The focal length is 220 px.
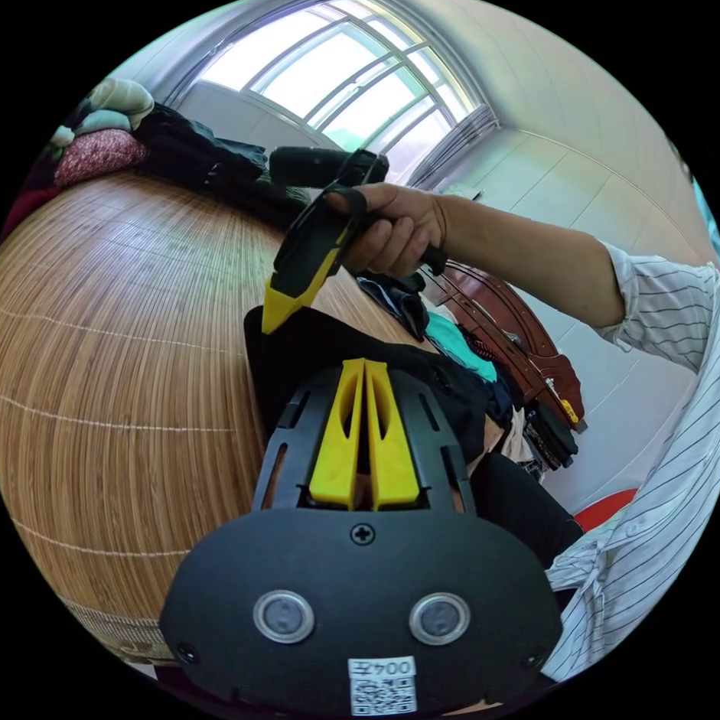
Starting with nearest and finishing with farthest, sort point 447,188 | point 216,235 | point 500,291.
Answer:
point 216,235, point 500,291, point 447,188

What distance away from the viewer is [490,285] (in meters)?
1.572

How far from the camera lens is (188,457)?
90 mm

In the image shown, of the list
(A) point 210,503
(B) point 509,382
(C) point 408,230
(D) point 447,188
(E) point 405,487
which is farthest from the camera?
(D) point 447,188

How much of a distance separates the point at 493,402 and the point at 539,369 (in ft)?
2.953

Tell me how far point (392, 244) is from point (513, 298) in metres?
1.812

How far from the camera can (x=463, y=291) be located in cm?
161.5

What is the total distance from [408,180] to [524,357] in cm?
224.8

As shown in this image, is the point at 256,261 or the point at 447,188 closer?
the point at 256,261

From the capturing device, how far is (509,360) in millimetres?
1275

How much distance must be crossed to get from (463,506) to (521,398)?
4.138ft

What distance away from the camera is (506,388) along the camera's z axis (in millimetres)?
892

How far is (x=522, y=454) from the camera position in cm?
90.8

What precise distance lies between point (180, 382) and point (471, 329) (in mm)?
1681

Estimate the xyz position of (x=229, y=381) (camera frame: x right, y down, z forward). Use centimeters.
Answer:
(-9.9, 1.6, 14.5)

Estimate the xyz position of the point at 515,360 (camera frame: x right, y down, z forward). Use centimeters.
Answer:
(106.6, -0.6, 125.8)

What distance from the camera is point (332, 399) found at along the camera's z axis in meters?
0.095

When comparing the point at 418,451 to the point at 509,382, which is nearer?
the point at 418,451

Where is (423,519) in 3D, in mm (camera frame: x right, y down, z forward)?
(17, 43, 47)

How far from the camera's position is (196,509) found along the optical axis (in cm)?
7.4

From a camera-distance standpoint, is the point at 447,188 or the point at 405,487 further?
the point at 447,188

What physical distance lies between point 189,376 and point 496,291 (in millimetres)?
1970

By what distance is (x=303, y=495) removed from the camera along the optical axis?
0.060 meters
